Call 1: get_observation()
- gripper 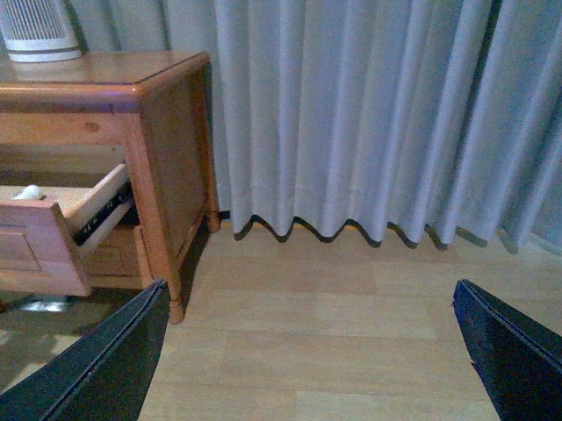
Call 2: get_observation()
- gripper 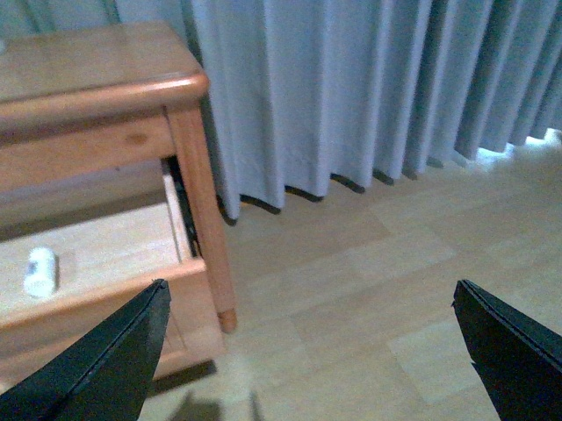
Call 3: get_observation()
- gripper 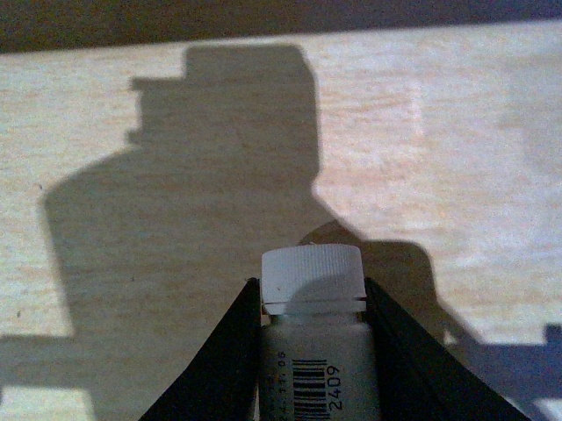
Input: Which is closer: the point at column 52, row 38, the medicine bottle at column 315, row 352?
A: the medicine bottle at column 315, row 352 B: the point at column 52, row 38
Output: A
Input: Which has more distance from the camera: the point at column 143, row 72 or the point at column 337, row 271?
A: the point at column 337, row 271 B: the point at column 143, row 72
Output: B
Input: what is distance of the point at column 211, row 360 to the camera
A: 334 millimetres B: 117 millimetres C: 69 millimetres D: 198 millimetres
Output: C
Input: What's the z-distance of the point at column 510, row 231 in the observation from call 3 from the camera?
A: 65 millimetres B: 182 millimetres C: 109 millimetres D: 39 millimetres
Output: C
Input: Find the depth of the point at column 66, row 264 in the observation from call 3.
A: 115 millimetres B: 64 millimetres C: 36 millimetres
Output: A
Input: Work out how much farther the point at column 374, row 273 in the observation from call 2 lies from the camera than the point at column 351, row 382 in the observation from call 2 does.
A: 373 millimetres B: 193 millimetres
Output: B
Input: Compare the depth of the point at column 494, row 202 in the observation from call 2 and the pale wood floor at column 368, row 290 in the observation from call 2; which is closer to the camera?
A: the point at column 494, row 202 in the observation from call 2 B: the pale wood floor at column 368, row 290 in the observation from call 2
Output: B
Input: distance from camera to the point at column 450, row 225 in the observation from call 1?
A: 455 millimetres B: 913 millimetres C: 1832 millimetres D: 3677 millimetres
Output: B
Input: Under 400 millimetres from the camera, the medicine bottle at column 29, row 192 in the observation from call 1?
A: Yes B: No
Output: B
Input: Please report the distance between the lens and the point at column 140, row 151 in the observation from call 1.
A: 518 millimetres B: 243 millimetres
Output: A
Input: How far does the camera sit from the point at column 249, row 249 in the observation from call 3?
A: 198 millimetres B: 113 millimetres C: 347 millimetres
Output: B
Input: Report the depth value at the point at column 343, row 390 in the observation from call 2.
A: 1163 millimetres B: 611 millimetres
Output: B
